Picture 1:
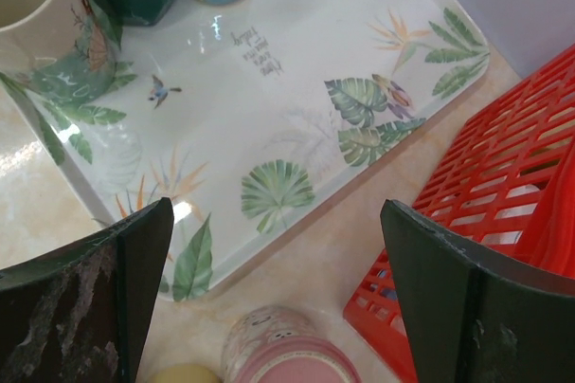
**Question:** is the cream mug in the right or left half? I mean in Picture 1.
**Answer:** left

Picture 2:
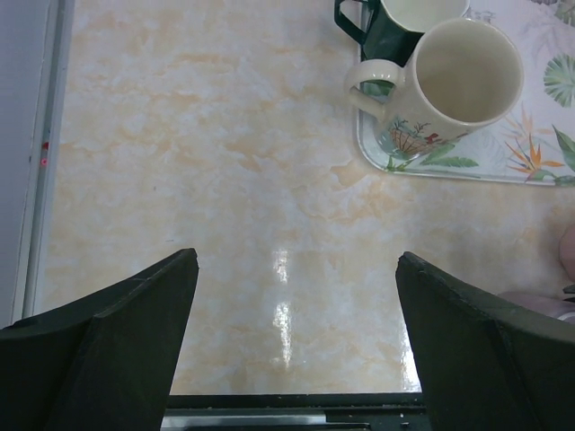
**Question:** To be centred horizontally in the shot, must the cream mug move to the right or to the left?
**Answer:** left

